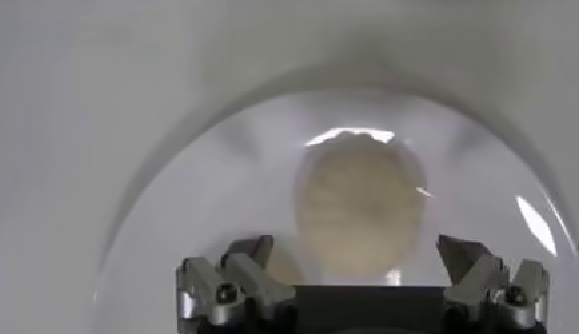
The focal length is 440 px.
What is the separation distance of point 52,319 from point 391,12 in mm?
302

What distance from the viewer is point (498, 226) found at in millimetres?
277

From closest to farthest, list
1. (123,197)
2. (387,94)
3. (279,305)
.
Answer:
(279,305), (387,94), (123,197)

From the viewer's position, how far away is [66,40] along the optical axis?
0.997 feet

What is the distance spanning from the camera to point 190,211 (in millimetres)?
281

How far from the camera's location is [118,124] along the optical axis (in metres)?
0.302

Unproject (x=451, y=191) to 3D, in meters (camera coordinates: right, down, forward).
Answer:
(0.106, 0.016, 0.278)

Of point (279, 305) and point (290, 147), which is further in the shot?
point (290, 147)

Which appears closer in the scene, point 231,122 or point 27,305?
point 231,122

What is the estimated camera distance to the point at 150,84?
0.988 feet

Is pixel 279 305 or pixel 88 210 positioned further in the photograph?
pixel 88 210

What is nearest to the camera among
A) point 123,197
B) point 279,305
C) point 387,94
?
point 279,305

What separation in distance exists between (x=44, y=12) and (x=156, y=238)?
171 millimetres

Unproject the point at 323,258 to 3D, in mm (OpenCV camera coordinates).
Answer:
(23, 60, 290)

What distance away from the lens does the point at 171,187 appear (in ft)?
0.902

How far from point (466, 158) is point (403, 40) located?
3.66 inches

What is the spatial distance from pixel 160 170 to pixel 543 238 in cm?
25.8

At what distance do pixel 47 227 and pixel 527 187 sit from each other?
0.315 metres

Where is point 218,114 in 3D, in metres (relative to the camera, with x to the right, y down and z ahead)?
(-0.047, -0.036, 0.299)

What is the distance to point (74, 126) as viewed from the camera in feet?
0.994

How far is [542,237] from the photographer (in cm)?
27.5

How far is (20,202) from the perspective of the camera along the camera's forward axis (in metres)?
0.304

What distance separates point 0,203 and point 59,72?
92 millimetres
